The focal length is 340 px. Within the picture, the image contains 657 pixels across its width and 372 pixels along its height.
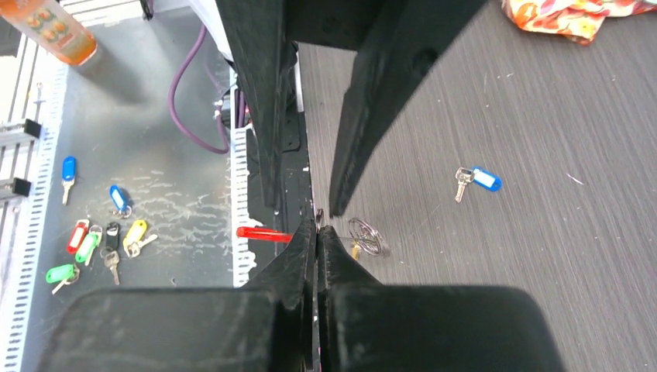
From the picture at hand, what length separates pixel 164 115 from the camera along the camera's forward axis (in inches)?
23.35

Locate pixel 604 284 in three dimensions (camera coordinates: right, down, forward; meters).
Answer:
(0.358, 0.121, 0.423)

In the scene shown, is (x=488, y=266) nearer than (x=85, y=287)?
Yes

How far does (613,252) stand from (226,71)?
0.650 meters

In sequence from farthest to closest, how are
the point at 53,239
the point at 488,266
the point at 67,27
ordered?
the point at 67,27
the point at 53,239
the point at 488,266

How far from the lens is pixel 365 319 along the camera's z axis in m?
0.033

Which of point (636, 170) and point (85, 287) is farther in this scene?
point (85, 287)

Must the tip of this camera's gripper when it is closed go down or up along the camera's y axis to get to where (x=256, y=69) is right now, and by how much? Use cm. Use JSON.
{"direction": "up", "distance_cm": 5.6}

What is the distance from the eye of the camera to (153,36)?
652 mm

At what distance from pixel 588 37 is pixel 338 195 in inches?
22.97

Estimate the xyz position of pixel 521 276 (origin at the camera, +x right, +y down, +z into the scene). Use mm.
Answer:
(260, 114, 440)

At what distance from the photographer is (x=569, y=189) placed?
0.463 m

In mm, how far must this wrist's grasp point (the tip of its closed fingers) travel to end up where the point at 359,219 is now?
348

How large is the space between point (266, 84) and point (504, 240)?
448mm

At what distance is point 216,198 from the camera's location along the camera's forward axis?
20.93 inches

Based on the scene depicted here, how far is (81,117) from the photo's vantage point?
61.8cm

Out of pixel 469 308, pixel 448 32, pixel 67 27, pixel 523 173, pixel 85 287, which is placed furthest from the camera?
pixel 67 27

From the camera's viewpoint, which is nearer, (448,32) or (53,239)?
(448,32)

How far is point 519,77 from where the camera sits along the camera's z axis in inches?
20.53

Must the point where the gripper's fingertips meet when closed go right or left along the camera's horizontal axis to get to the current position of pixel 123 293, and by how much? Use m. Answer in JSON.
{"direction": "left", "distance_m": 0.018}

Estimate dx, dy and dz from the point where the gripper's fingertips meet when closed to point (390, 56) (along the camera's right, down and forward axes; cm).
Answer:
(2.3, -5.9, -4.7)

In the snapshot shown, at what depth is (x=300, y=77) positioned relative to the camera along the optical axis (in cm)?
57.8

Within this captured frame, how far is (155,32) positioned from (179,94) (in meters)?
0.161

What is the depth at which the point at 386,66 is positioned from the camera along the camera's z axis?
10.5cm

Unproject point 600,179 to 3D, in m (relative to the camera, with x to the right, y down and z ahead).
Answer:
(0.385, -0.015, 0.461)

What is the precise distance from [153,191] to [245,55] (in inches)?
20.45

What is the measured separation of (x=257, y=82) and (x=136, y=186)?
537 millimetres
